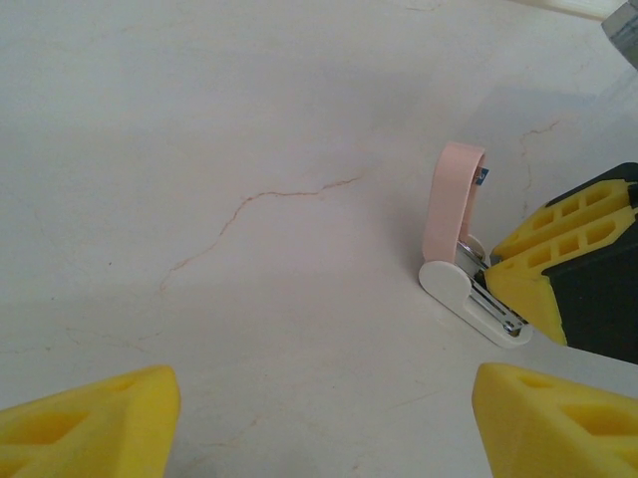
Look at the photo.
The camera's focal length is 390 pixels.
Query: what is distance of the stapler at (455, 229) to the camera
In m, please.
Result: 0.17 metres
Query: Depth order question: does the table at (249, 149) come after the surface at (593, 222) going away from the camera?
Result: yes
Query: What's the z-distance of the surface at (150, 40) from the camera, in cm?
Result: 24 centimetres
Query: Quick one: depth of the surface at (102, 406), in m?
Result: 0.07 metres
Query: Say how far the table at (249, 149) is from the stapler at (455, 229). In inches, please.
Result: 5 inches
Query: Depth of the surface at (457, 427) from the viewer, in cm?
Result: 17 centimetres
